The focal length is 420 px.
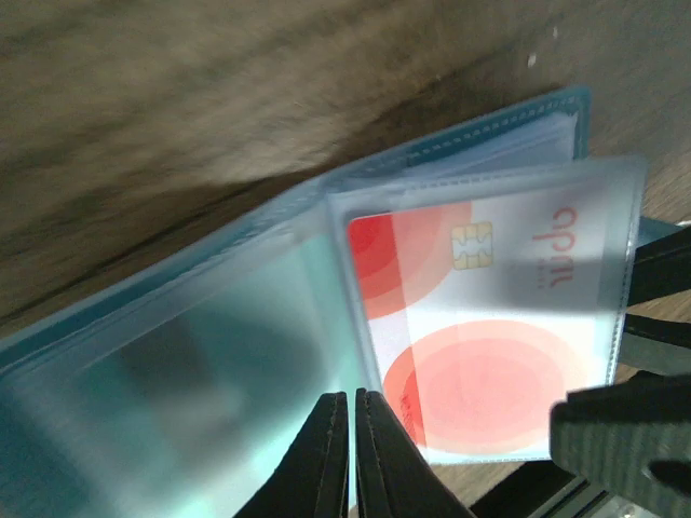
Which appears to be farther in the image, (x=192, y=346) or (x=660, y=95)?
(x=660, y=95)

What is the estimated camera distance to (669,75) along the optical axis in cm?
13.2

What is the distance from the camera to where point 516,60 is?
106mm

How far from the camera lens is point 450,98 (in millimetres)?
102

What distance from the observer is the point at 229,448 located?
9.3cm

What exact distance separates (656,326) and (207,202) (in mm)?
111

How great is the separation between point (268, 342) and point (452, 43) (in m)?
0.079

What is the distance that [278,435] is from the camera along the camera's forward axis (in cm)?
10.2

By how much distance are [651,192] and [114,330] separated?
0.575ft

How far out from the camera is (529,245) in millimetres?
92

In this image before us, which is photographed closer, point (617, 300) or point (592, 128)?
point (617, 300)

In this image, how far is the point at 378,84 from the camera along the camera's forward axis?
9.2 cm

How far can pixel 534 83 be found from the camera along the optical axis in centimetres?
11.1

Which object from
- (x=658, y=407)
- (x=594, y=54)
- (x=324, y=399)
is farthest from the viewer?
(x=594, y=54)

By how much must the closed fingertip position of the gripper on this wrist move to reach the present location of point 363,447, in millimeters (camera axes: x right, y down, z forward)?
(2, -4, -25)

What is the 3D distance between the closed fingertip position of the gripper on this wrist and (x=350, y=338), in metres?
0.021

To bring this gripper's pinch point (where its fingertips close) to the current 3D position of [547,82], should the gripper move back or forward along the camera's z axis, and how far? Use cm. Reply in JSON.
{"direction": "forward", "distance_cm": 1.7}

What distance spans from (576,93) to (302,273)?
9.3cm

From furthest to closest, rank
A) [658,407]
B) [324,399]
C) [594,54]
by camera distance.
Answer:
[594,54]
[324,399]
[658,407]

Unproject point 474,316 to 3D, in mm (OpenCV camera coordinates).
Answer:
(30, 13, 103)

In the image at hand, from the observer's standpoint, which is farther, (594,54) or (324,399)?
(594,54)

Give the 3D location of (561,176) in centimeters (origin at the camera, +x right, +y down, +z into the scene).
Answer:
(4.3, -1.7, 8.4)

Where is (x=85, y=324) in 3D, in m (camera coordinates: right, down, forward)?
(-0.043, 0.010, 0.069)

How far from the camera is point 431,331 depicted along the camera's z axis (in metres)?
0.106

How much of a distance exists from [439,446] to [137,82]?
12.4 cm

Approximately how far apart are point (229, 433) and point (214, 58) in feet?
0.251

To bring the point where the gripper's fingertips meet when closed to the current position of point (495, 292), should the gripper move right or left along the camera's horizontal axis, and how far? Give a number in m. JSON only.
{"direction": "right", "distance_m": 0.033}
